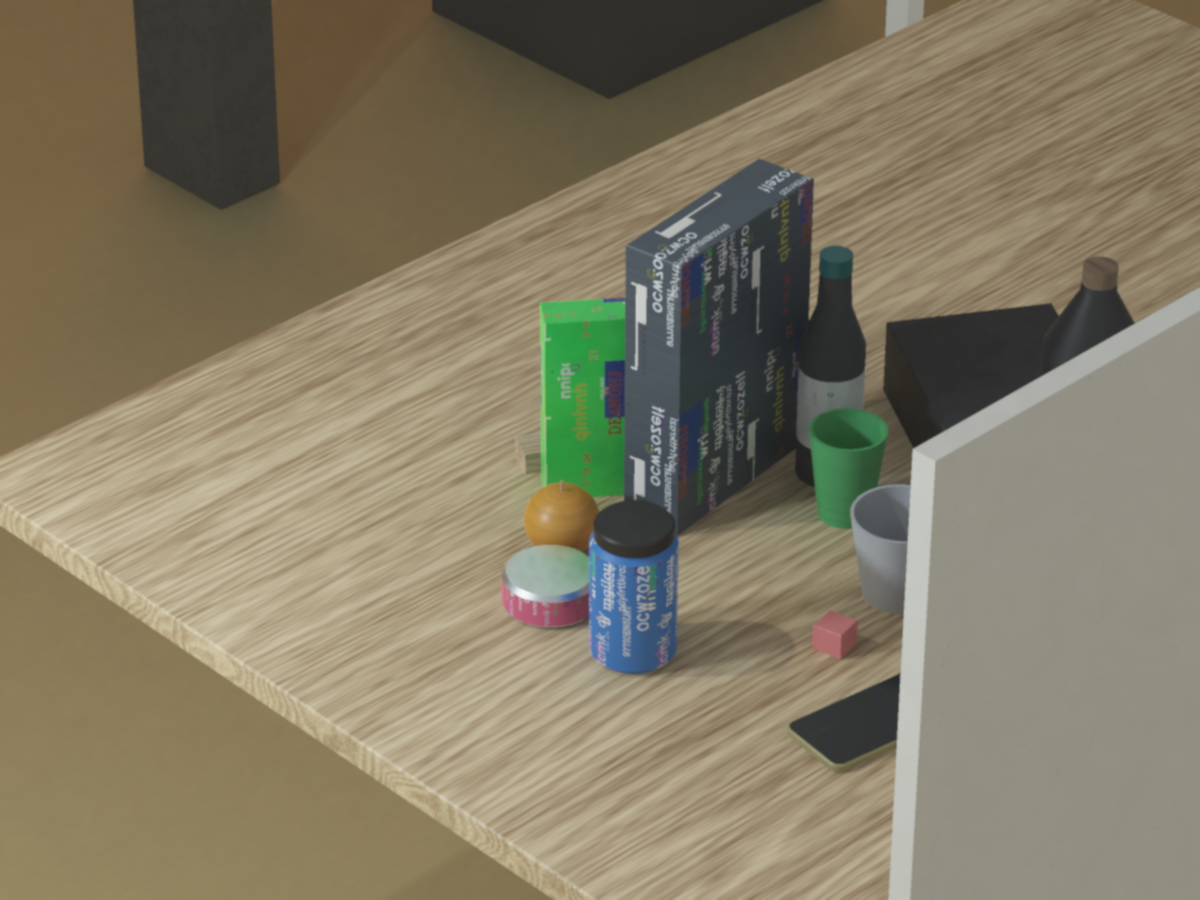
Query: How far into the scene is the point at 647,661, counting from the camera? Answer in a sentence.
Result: That's 3.43 m.
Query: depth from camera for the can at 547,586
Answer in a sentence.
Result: I'd say 3.49 m.
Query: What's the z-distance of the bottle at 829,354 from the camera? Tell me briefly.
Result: 3.60 m or so.
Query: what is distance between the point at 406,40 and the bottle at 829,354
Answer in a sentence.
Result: They're about 2.41 m apart.
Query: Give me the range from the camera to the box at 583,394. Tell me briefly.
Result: Depth: 3.60 m.
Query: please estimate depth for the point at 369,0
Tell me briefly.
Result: Close to 6.01 m.
